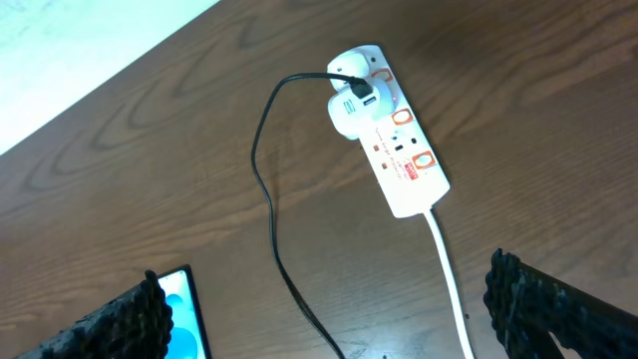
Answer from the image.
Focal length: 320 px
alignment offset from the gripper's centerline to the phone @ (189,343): Left by 17cm and down by 32cm.
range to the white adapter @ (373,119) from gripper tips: 26cm.
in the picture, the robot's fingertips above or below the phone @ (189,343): Above.
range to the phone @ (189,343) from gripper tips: 43cm.
